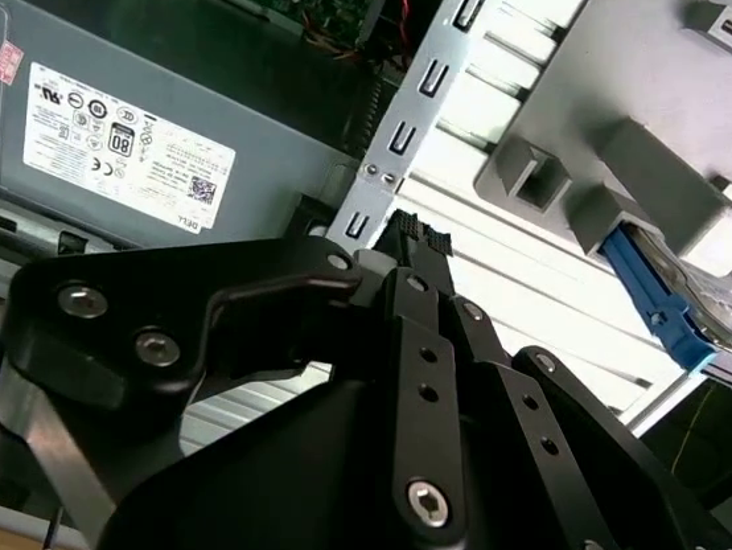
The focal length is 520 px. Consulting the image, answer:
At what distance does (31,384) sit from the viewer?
7.0 cm

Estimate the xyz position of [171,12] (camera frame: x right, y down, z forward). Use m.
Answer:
(-0.092, -0.124, 0.249)

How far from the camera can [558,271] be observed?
39.9 centimetres

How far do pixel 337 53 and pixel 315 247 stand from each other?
0.785ft

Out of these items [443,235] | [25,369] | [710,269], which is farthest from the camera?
[710,269]

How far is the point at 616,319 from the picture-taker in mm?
418

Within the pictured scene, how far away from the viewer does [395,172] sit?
0.610 feet

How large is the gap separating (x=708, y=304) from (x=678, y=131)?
12.7 cm

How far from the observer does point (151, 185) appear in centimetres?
21.3

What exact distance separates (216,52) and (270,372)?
0.176 metres

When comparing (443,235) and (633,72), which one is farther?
(633,72)

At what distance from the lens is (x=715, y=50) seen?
30.2cm

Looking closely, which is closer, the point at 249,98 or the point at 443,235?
the point at 443,235

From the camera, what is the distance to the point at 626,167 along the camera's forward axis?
0.306 metres

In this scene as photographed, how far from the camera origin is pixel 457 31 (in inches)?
6.31

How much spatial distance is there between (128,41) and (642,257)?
28.1cm

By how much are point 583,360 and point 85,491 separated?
0.441m

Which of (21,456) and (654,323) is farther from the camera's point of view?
(654,323)

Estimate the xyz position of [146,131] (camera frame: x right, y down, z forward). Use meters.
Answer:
(-0.084, -0.055, 0.202)

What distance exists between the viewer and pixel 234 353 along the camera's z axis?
0.097 m

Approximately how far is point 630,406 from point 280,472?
1.585 feet

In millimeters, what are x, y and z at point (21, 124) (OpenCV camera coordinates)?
(-132, -58, 204)

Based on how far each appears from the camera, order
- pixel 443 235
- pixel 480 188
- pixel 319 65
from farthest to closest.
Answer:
pixel 480 188 > pixel 319 65 > pixel 443 235
